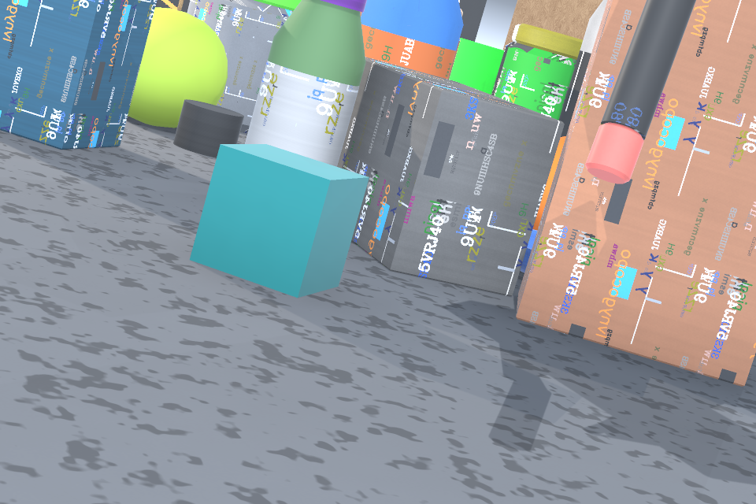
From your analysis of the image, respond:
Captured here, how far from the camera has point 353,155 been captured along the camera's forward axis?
27.67 inches

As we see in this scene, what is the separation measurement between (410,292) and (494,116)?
89 millimetres

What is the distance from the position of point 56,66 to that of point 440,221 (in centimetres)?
20.5

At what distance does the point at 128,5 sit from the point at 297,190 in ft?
0.801

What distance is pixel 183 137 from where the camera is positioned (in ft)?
2.739

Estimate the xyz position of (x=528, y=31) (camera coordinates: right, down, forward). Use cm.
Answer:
(11.1, -16.3, 109.6)

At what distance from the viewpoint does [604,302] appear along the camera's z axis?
603 millimetres

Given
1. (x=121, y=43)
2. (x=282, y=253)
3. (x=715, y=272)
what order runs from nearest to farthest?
(x=282, y=253) → (x=715, y=272) → (x=121, y=43)

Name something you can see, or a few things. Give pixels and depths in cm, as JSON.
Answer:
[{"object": "box", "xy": [446, 176], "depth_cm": 63.3}, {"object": "cube", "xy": [278, 218], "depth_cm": 52.8}]

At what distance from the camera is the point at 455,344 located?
20.72 inches

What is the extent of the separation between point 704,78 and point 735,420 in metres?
0.140

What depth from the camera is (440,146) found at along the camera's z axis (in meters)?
0.628

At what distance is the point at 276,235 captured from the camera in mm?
529

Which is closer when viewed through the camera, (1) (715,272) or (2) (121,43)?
(1) (715,272)

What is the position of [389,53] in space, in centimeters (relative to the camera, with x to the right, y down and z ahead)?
(0.6, -11.2, 83.9)

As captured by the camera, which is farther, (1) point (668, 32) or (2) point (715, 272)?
(2) point (715, 272)

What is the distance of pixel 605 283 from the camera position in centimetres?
60.2

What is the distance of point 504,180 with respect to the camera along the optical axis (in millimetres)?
642
